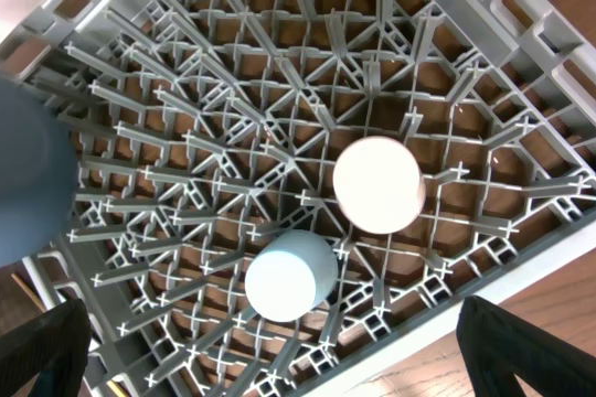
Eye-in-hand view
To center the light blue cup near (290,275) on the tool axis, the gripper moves 0.01 m to the right and 0.10 m down.
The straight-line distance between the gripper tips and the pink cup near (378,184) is 0.17 m.
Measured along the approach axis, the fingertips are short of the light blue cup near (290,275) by 0.15 m.
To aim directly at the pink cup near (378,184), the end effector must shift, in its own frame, down.
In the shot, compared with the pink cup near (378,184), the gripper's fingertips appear lower.
